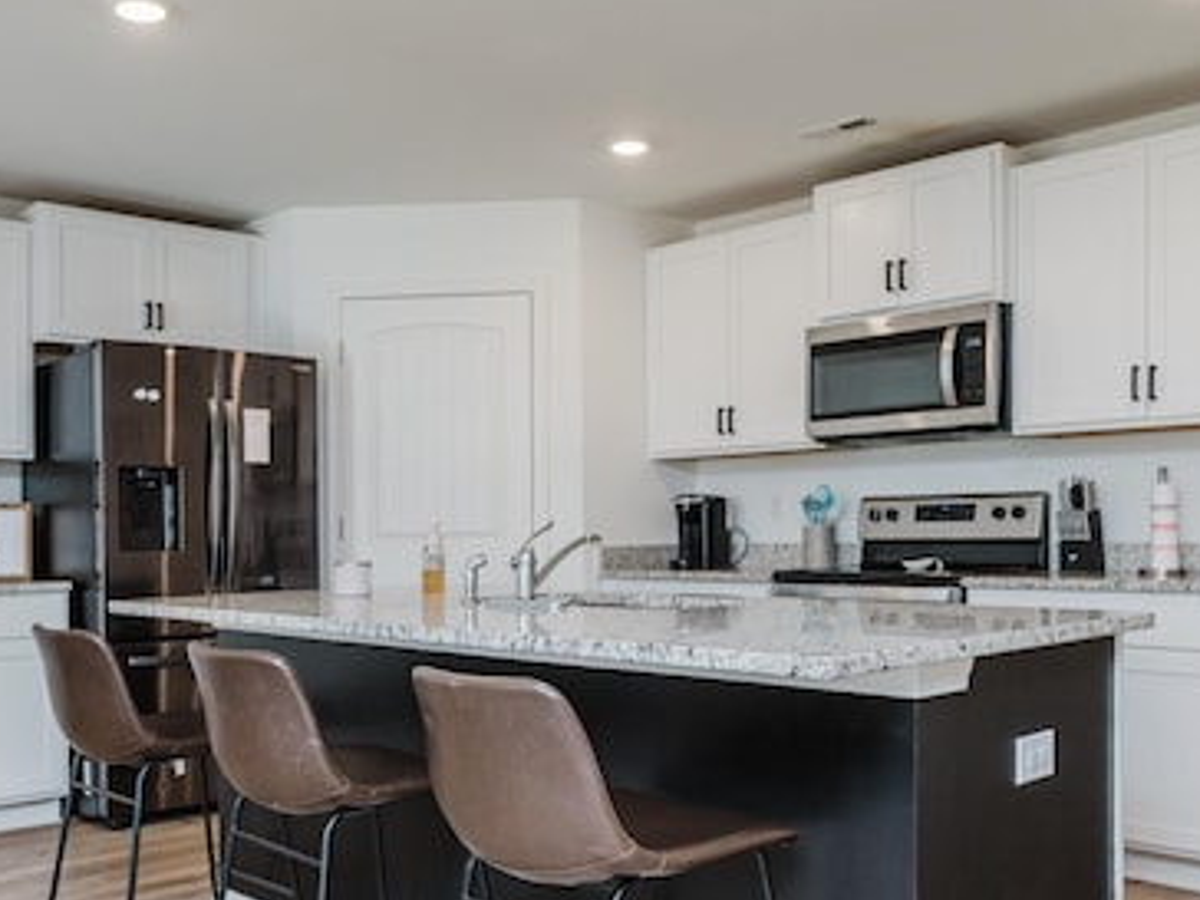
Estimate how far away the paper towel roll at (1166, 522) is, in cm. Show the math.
Opposite edges: (1165, 465), (1165, 578)
Physical size ≈ 36.1 cm
Size in the image = 578 - 465 = 113 px
Focal length ≈ 1320 px
Distance from the camera = focal length × physical size / size in the image = 1320 × 36.1 / 113 = 421.7 cm
